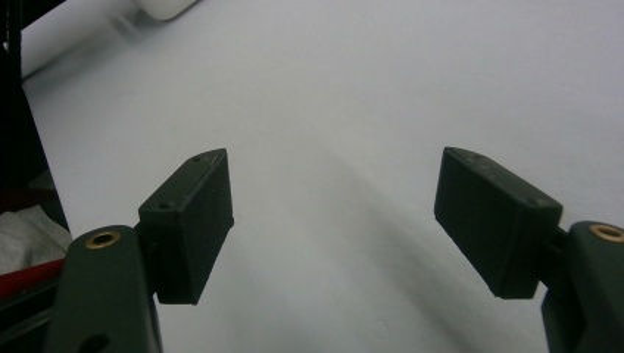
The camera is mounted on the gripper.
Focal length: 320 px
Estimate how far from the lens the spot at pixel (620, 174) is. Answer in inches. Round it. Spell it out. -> Five inches.
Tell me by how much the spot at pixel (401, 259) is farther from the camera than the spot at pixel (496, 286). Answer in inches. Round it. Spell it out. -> Two inches.
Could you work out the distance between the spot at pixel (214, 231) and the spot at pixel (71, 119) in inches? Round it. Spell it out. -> Eleven inches.
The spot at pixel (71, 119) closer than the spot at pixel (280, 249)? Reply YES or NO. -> NO.
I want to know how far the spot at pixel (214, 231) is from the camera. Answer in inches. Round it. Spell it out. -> Four inches.
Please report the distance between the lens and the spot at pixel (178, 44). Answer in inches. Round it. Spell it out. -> Eleven inches.
